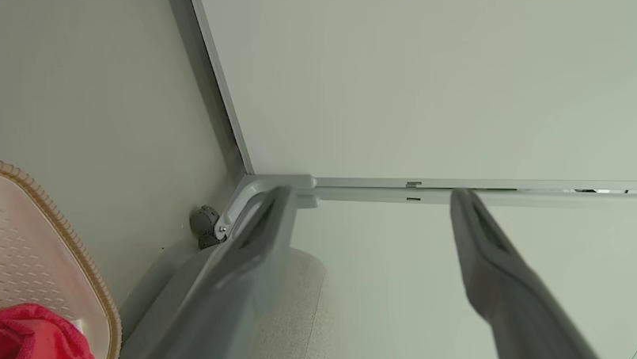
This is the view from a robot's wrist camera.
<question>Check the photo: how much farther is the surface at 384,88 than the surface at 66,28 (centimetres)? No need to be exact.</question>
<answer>21 cm</answer>
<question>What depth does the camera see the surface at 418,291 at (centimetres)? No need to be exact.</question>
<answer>115 cm</answer>
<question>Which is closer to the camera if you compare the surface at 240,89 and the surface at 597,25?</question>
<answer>The surface at 597,25</answer>
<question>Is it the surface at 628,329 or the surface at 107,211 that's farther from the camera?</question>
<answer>The surface at 628,329</answer>
